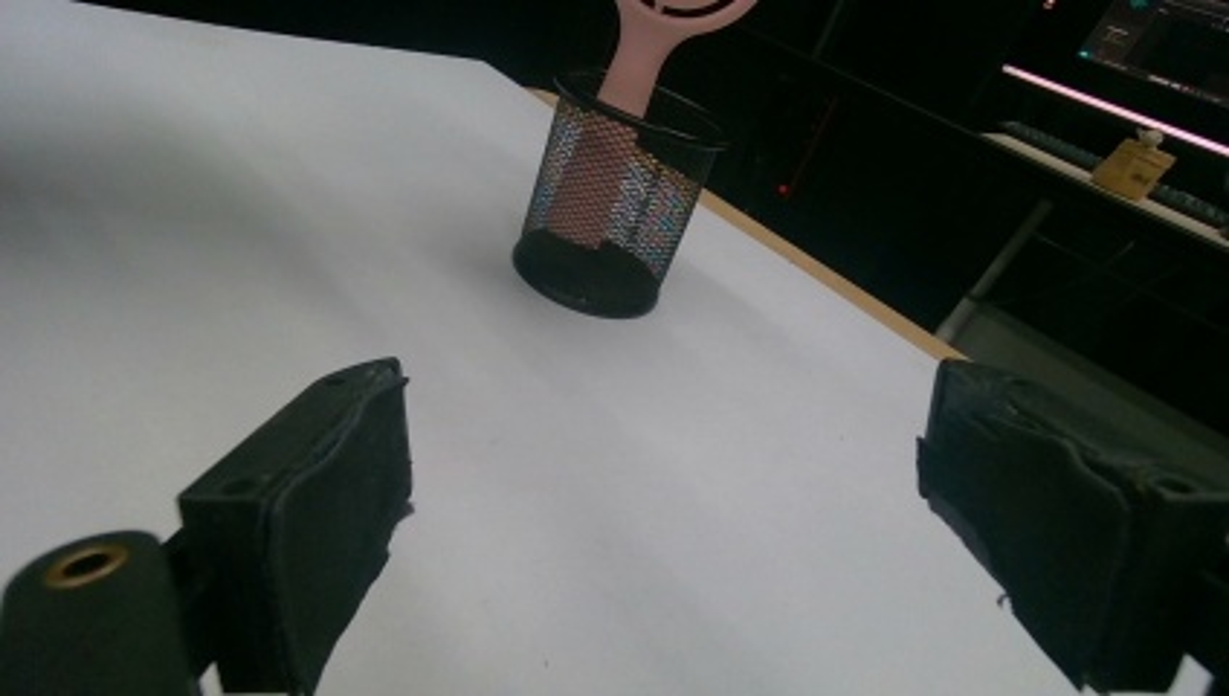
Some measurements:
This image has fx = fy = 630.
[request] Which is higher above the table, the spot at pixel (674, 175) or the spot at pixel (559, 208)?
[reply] The spot at pixel (674, 175)
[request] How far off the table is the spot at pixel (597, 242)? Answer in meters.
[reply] 0.038 metres
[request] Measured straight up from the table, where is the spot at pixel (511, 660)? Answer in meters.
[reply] 0.000 metres
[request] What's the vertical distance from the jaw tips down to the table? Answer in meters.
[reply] 0.099 metres
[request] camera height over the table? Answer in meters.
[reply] 0.161 metres
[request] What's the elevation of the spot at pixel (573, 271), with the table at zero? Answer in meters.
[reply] 0.019 metres
